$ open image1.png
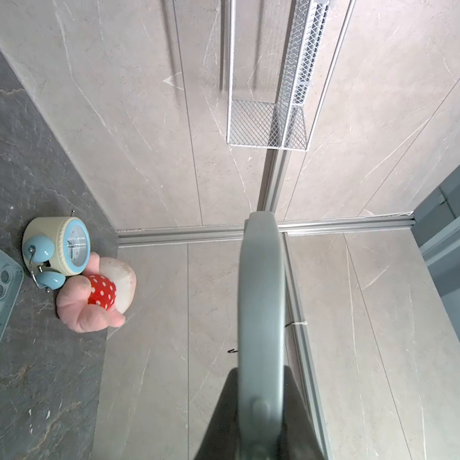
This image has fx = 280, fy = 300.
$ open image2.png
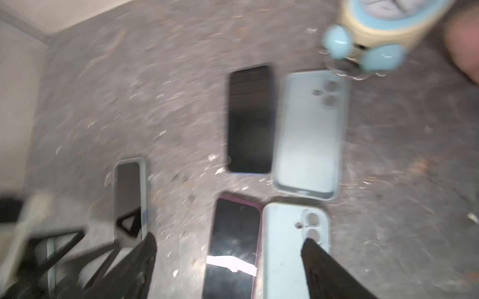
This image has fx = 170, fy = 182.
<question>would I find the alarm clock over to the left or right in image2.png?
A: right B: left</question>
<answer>A</answer>
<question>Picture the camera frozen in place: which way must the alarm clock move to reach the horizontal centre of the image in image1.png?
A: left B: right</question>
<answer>B</answer>
